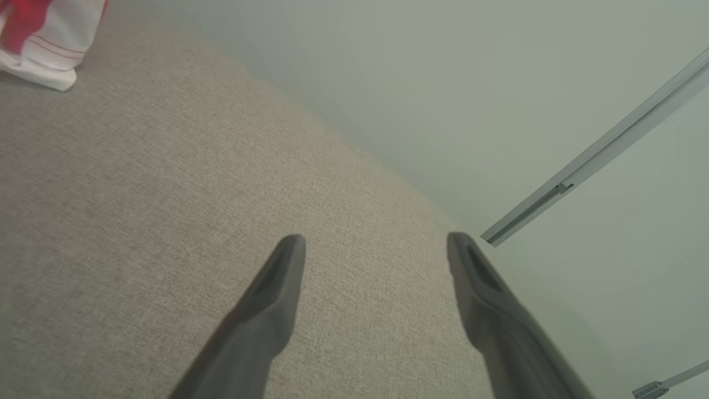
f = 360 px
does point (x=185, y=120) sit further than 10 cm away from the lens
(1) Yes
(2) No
(1)
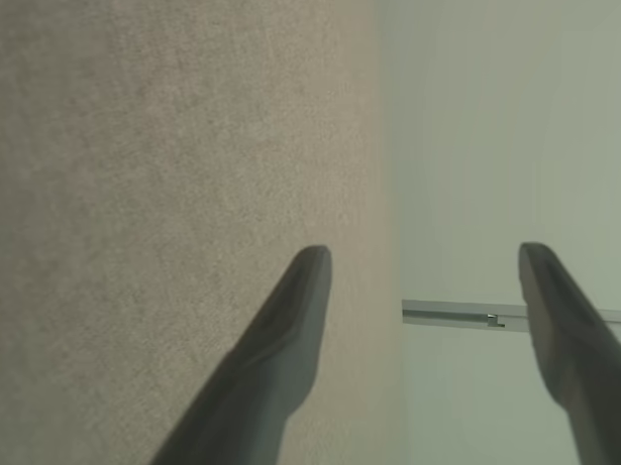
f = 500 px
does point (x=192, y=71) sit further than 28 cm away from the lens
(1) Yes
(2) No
(2)
